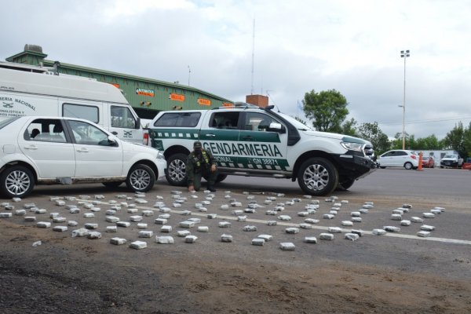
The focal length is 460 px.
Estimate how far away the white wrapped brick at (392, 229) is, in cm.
612.1
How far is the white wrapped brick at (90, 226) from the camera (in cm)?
585.5
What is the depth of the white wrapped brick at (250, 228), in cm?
599.6
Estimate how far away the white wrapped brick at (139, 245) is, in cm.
488.7
